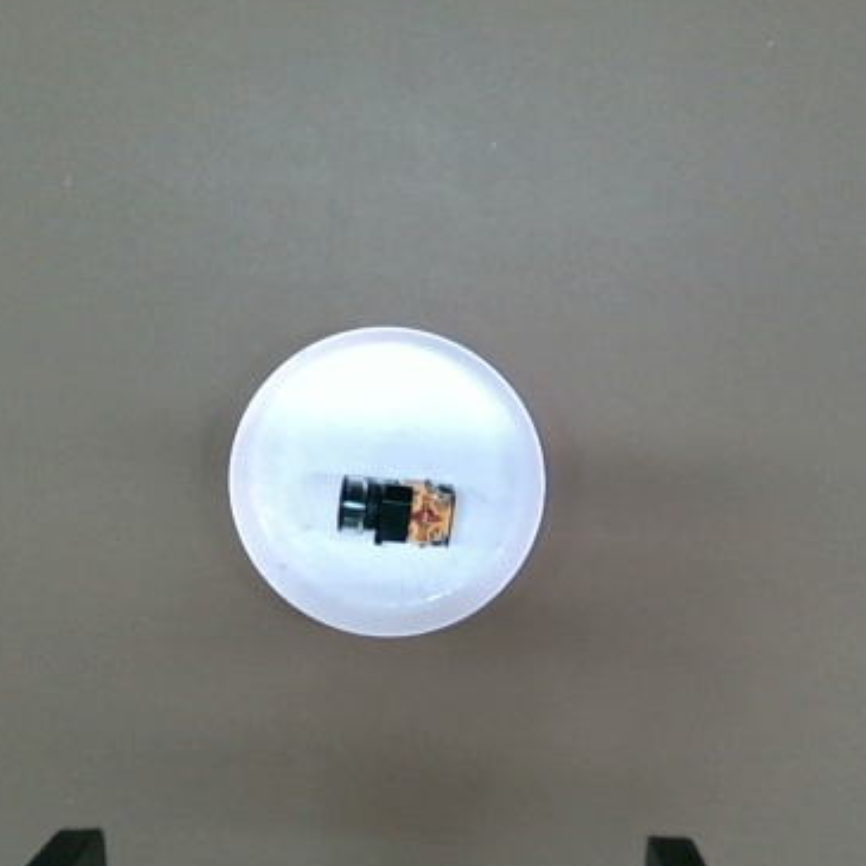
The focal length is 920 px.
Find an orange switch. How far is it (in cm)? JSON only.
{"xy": [395, 511], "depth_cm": 53.1}
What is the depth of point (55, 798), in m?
0.605
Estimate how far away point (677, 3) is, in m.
0.498
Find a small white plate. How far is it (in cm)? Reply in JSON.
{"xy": [300, 568], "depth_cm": 56.3}
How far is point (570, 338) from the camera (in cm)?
53.9
